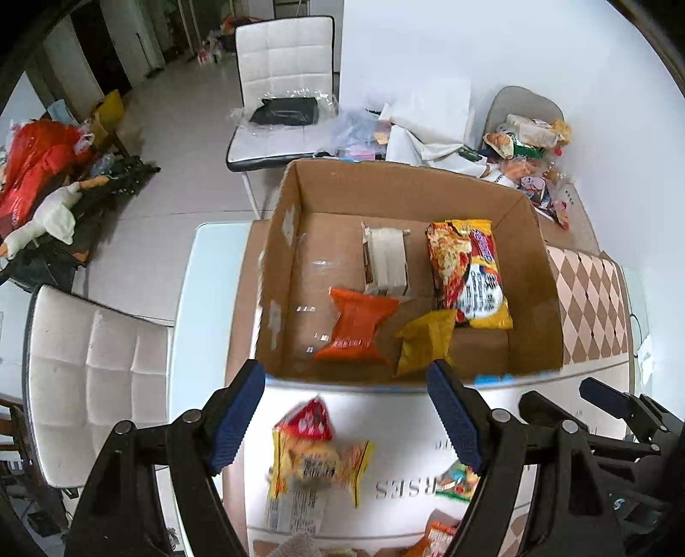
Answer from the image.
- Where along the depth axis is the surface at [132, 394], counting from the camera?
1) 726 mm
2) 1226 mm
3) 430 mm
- 3
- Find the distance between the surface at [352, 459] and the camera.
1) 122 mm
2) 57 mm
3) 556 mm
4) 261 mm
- 4
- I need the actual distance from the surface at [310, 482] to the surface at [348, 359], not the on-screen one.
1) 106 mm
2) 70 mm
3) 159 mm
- 3
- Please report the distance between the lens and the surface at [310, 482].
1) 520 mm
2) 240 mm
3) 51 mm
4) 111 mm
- 2
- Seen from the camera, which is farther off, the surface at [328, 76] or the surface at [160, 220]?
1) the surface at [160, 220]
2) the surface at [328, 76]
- 1
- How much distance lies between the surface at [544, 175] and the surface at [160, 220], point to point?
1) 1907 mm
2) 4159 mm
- 1
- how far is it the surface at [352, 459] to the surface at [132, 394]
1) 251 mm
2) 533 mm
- 2
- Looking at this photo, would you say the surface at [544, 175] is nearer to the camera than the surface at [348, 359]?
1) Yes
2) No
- 2
